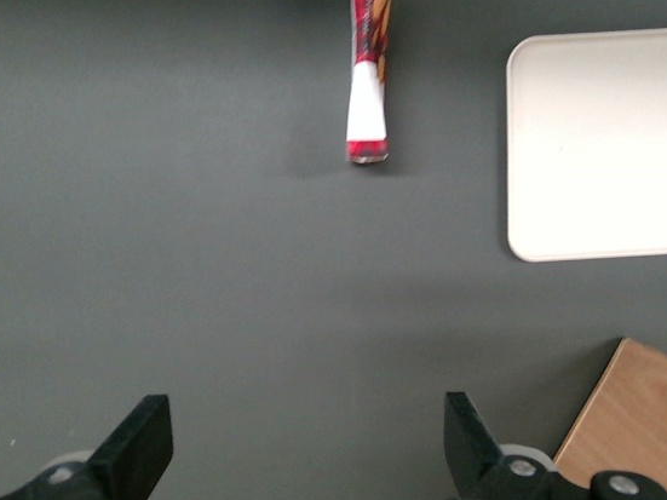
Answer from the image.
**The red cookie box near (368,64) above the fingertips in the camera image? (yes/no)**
yes

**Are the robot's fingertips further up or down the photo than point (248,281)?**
down

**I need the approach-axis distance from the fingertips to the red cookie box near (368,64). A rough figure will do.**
32 cm

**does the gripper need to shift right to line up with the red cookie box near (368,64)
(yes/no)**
yes

